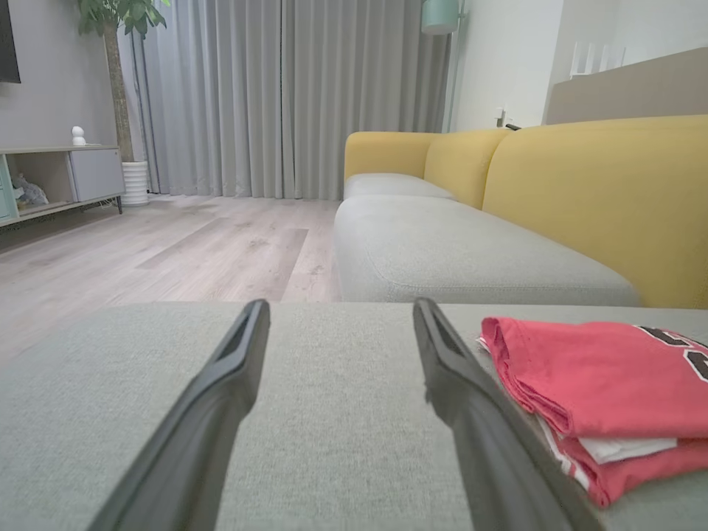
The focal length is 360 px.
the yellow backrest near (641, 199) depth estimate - 80cm
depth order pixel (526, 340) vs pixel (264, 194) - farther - Pixel (264, 194)
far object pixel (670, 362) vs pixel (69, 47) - Pixel (69, 47)
